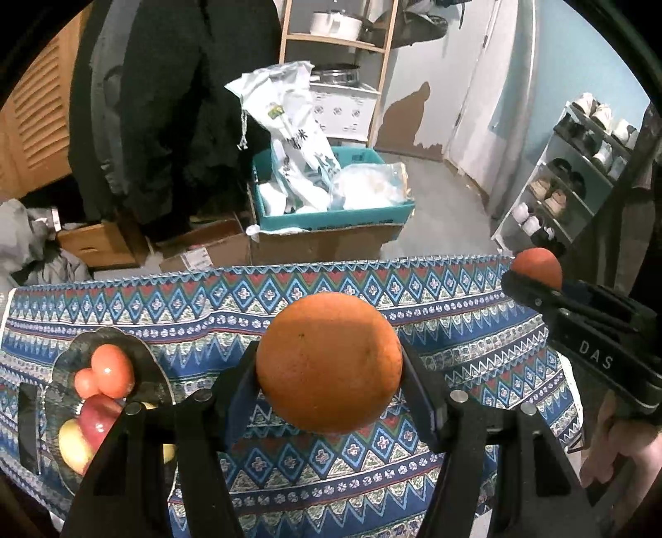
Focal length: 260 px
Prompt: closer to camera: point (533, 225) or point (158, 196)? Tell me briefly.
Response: Point (158, 196), it seems.

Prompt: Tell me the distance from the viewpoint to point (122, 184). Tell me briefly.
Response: About 393 millimetres from the camera.

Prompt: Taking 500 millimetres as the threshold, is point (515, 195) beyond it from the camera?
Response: Yes

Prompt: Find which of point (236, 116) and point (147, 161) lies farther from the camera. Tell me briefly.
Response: Farther: point (236, 116)

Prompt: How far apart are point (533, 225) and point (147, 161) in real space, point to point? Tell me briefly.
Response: Approximately 1404 millimetres.

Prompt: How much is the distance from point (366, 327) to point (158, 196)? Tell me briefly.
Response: About 542 millimetres apart.

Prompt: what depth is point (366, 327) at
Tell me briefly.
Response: It's about 97 millimetres away.

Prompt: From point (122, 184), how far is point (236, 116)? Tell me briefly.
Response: They're about 295 millimetres apart.

